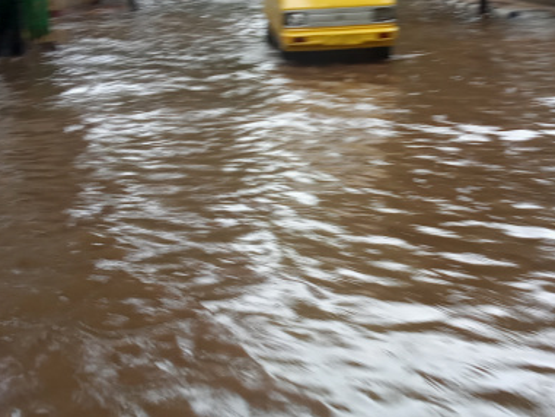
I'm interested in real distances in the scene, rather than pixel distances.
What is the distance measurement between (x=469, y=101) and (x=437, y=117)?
94 centimetres

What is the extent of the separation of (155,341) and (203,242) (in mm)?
1379

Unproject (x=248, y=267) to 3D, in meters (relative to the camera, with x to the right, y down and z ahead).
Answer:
(-0.16, 0.33, 5.04)

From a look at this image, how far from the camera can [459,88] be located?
10424 mm

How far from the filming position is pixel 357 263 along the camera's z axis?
5.01m

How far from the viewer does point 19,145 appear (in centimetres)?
855

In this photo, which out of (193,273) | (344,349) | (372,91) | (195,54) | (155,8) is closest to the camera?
(344,349)

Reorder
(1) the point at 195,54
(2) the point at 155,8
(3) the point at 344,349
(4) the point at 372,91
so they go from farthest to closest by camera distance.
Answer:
(2) the point at 155,8 → (1) the point at 195,54 → (4) the point at 372,91 → (3) the point at 344,349

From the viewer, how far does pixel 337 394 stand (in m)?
3.61

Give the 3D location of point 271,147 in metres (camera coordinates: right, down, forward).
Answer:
(-0.05, -0.54, 7.92)

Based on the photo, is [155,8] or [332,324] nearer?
[332,324]

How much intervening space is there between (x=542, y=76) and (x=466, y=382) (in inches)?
320

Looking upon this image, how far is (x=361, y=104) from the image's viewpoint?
9773 mm

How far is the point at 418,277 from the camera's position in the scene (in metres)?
4.76

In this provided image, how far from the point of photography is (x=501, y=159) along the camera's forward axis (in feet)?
23.2

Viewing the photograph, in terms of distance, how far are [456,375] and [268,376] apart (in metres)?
0.79

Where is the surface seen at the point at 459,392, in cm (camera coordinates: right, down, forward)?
(73, 74, 356)

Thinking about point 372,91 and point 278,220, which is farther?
point 372,91

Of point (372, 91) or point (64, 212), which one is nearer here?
point (64, 212)

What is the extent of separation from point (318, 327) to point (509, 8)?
1896 cm

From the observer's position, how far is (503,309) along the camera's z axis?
4302 millimetres

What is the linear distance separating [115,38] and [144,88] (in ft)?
25.9

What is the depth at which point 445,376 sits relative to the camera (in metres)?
3.69
